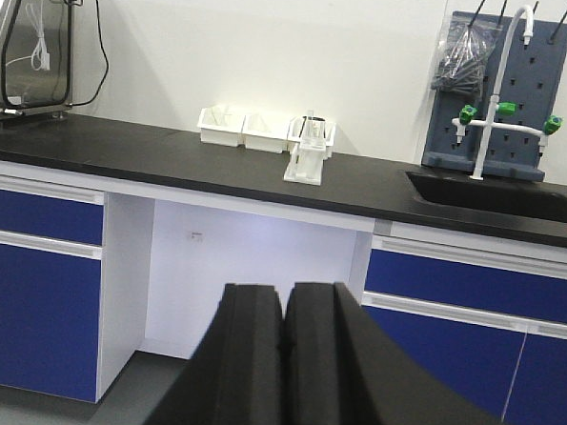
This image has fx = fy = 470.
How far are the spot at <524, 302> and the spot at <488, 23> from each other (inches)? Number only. 38
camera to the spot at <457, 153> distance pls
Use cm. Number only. 170
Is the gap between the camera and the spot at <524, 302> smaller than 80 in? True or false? true
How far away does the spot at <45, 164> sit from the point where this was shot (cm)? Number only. 114
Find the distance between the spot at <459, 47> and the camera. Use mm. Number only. 1582
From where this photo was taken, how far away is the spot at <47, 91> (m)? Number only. 1.61
